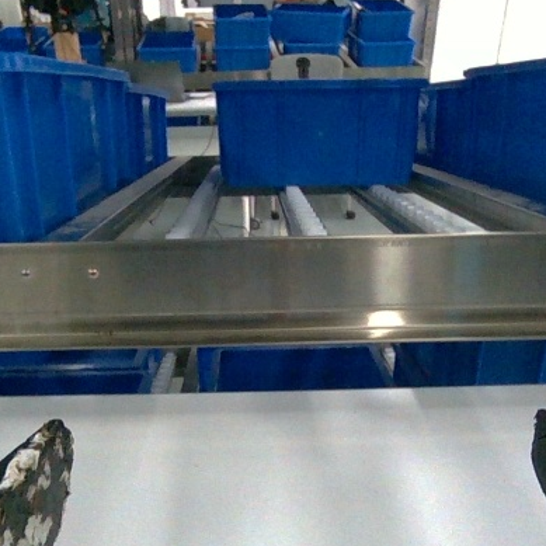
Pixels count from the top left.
What's the physical length of the large blue bin seen at column 291, row 134? Measure in metres. Return JSON. -> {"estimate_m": 0.320}
Before I pick it up, is the large blue bin seen at column 291, row 134 wider than 0.071 m? Return JSON. -> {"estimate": true}
